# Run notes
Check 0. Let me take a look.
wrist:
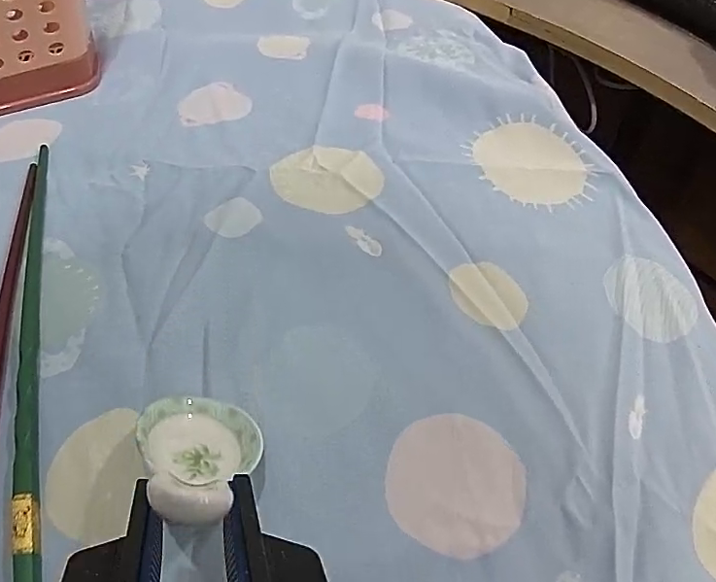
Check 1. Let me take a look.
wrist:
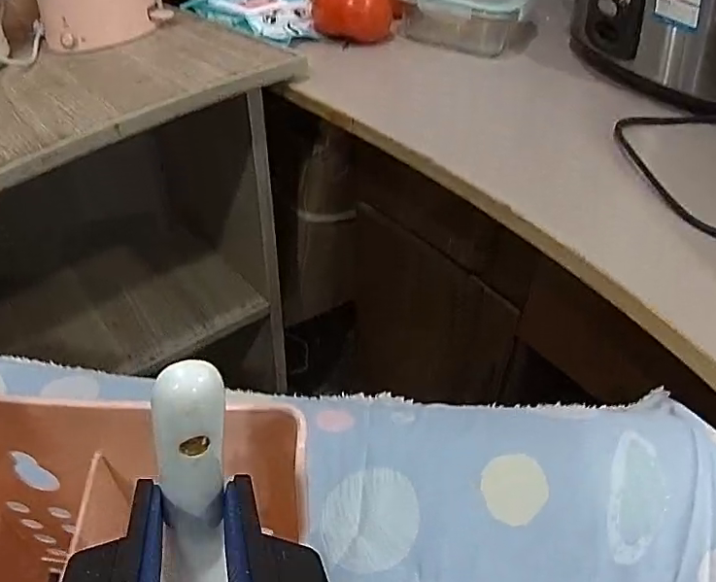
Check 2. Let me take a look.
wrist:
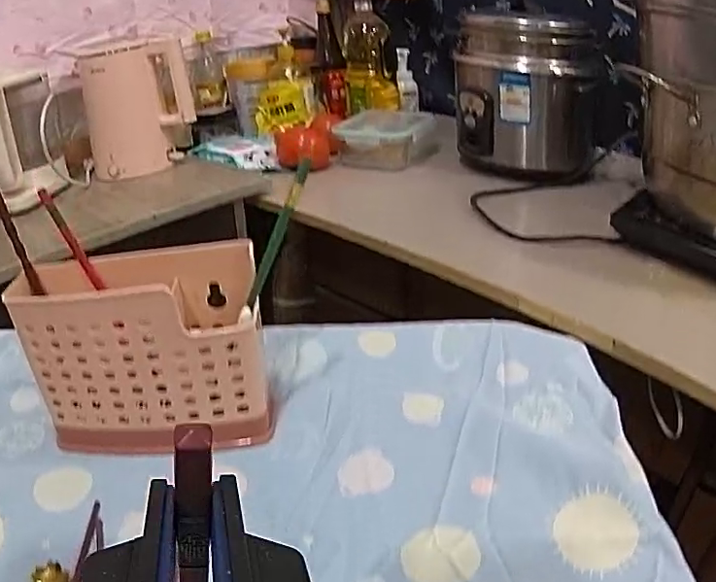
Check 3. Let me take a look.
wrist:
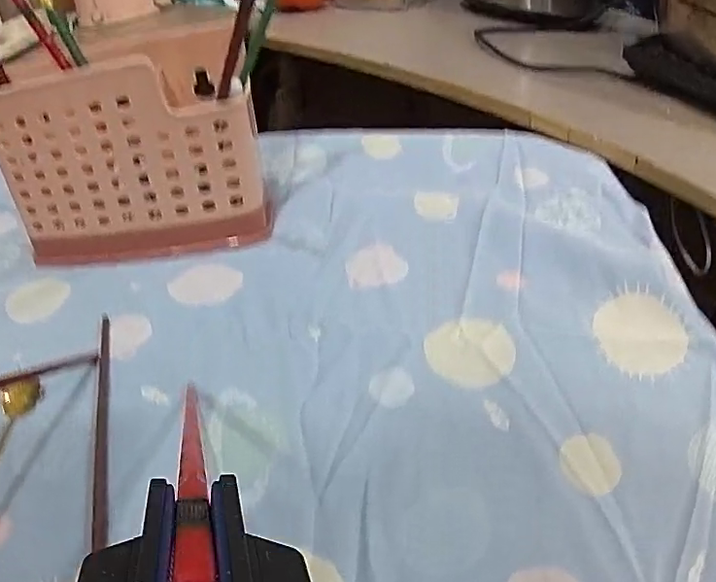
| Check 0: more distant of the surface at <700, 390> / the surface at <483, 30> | The surface at <483, 30> |
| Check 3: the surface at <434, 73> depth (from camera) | 64 cm |
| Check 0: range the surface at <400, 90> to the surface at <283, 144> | 9 cm |
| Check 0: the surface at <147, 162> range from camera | 28 cm |
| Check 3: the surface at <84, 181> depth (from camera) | 37 cm |
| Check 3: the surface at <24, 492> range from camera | 25 cm |
